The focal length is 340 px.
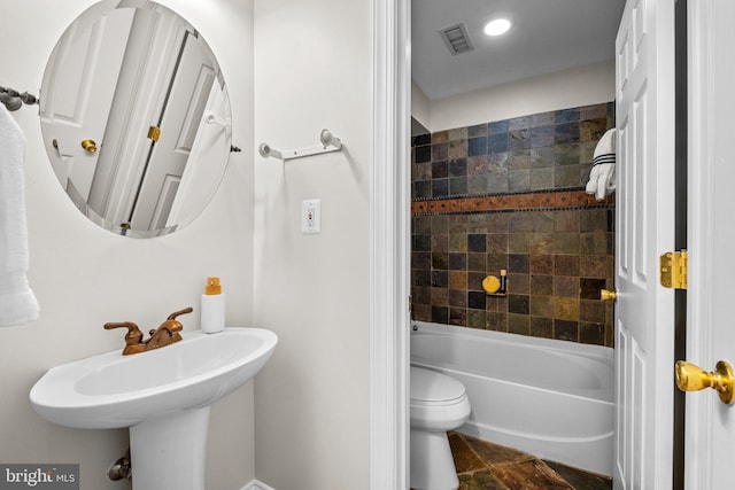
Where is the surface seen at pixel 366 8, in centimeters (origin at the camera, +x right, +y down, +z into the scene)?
(0, -77, 112)

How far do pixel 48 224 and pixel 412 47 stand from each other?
6.54 feet

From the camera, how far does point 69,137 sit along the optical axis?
3.07ft

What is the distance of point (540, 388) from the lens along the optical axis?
1807 millimetres

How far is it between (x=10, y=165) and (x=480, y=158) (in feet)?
8.49

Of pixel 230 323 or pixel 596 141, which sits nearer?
pixel 230 323

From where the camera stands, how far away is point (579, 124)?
2.29 meters

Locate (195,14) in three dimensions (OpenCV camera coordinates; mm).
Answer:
(-597, -803, 1190)

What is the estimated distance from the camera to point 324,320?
4.00ft

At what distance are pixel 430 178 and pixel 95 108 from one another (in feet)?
7.57

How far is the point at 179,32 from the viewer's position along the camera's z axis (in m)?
1.14

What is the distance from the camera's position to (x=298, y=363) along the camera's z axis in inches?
50.7

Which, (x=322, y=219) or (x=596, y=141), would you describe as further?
(x=596, y=141)

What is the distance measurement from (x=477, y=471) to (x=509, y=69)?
2.46 meters

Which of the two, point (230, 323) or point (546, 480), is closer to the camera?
point (230, 323)

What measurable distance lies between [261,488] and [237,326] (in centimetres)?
67

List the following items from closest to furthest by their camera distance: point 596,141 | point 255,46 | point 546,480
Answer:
point 255,46 → point 546,480 → point 596,141

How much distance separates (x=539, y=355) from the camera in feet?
7.70

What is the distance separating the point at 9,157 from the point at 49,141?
0.41 meters

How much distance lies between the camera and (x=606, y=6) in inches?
68.9

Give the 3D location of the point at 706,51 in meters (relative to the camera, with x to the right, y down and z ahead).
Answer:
(0.51, -0.29, 0.52)

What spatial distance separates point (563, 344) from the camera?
2.32 metres

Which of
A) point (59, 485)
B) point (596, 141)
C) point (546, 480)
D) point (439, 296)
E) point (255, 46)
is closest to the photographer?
point (59, 485)
